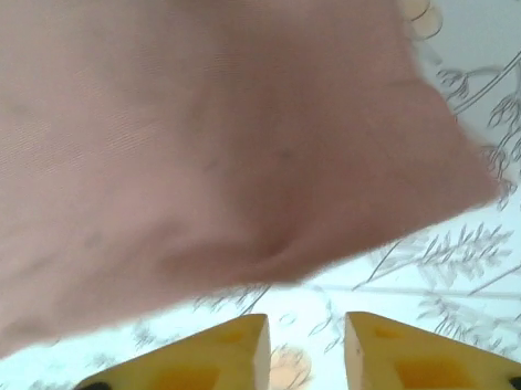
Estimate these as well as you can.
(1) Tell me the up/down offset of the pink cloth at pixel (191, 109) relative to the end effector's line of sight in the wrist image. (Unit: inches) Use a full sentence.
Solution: The vertical component of the pink cloth's offset from the gripper axis, in the wrist image, is 1.2 inches up.
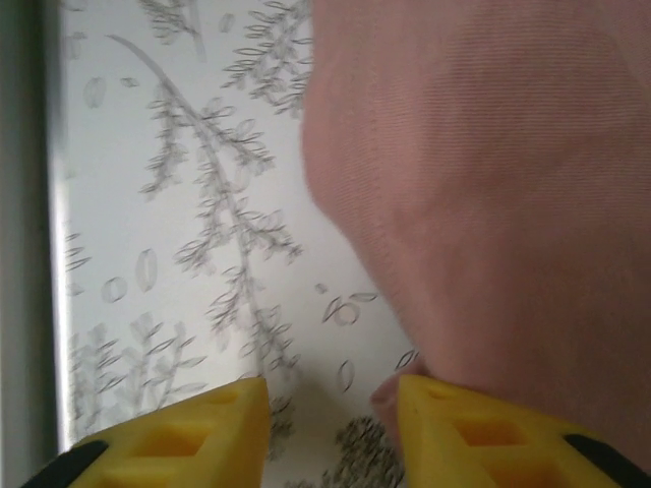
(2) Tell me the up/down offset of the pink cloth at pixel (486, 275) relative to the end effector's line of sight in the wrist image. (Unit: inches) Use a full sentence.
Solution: The vertical component of the pink cloth's offset from the gripper axis, in the wrist image, is 1.1 inches up.
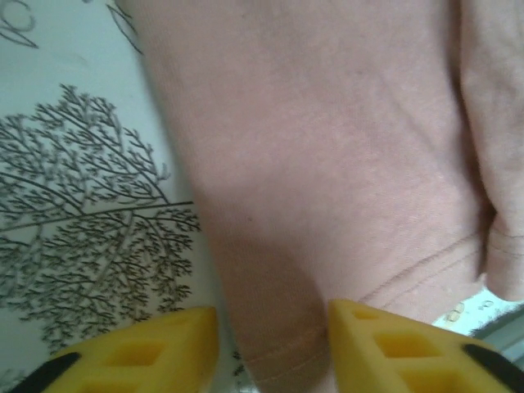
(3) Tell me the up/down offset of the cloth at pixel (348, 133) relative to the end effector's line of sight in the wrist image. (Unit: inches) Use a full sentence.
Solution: The vertical component of the cloth's offset from the gripper axis, in the wrist image, is 1.9 inches up.
